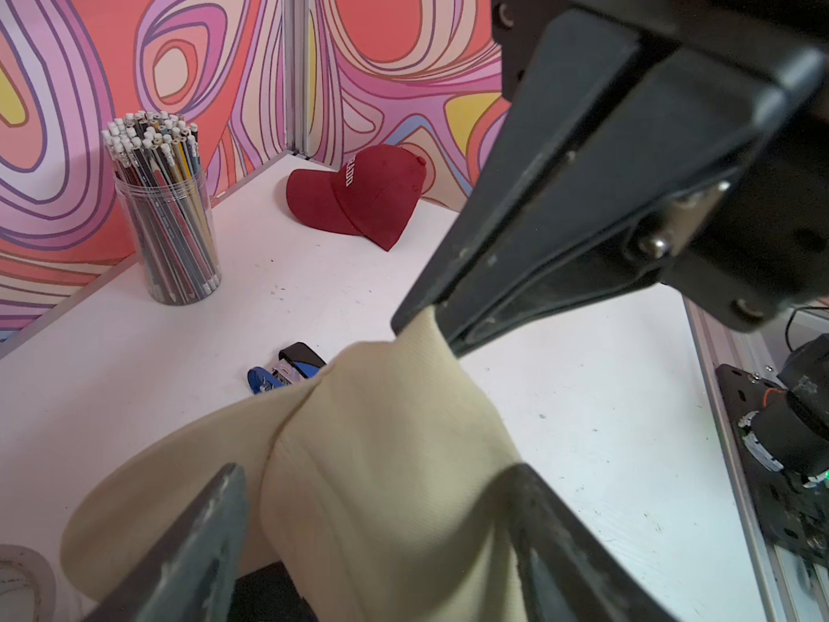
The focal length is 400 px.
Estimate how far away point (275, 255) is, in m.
0.558
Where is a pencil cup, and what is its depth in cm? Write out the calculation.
Location: (165, 220)
Endpoints: (147, 112), (179, 304)
Size in the image = √((179 − 147)² + (304 − 112)²) = 195 px
Physical size ≈ 20.0 cm
Depth = focal length × physical size / size in the image = 400 × 20.0 / 195 = 41.0 cm
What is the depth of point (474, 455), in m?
0.093
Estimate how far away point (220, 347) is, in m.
0.437
